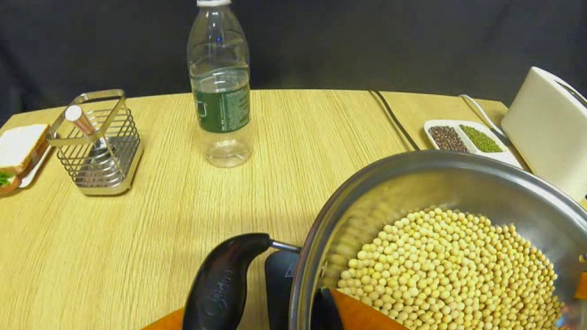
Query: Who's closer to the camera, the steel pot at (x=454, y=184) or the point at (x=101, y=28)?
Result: the steel pot at (x=454, y=184)
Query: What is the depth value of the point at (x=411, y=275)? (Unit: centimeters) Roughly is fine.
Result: approx. 17 cm
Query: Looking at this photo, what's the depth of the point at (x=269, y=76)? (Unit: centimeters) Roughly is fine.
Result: approx. 55 cm
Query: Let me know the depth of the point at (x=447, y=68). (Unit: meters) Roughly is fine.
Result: approx. 0.55 m
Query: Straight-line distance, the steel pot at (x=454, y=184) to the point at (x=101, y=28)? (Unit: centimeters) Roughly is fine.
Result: approx. 62 cm
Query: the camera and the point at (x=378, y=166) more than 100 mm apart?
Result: yes
